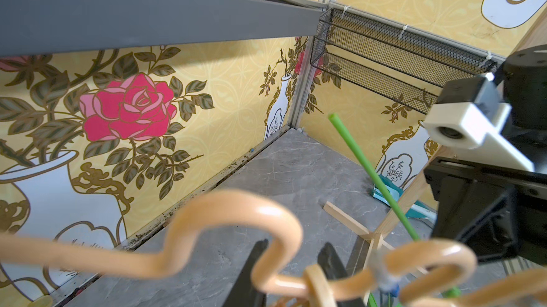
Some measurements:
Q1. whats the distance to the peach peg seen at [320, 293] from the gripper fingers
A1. ~0.032m.

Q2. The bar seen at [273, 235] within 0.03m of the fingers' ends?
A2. No.

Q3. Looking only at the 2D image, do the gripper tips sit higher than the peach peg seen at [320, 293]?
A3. Yes.

